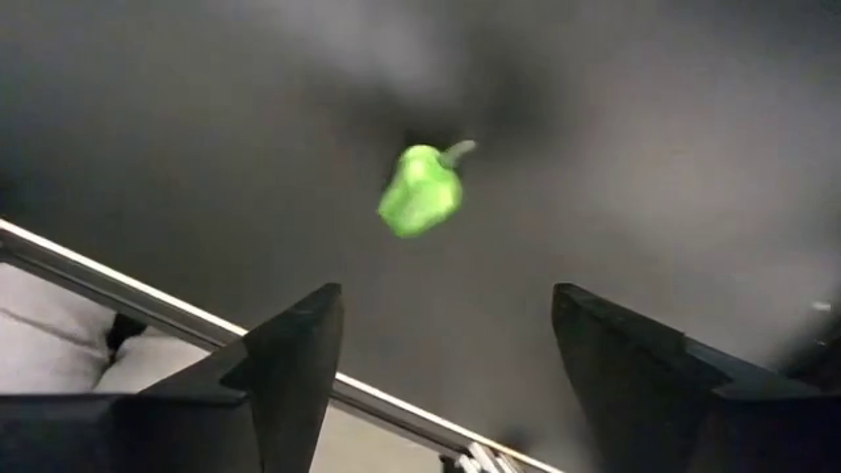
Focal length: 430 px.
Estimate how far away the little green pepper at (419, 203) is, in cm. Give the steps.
Physical span: about 3.8 cm
Edge pixels: (411, 237), (434, 148)
Span in the image = sqrt((434 - 411)^2 + (237 - 148)^2) = 92 px
Depth = focal length * physical span / span in the image = 430 * 3.8 / 92 = 17.8 cm
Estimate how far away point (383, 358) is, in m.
0.239
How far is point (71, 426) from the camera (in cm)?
3.5
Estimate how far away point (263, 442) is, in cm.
6.3
